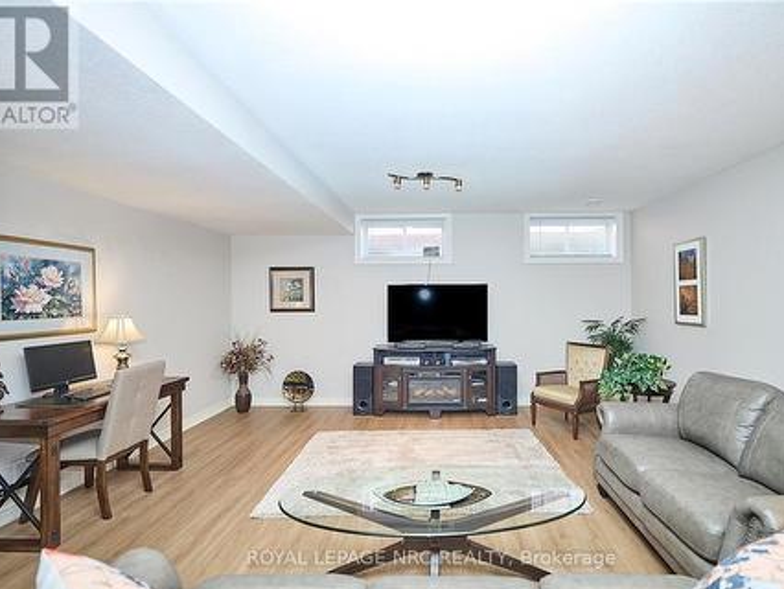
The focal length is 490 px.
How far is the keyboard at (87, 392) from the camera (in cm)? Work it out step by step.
Opposite edges: (69, 397), (111, 385)
True span ≈ 29.4 cm
Span in pixels = √((111 - 69)² + (397 - 385)²) = 44 px
Depth = focal length · true span / span in pixels = 490 · 29.4 / 44 = 327.4 cm
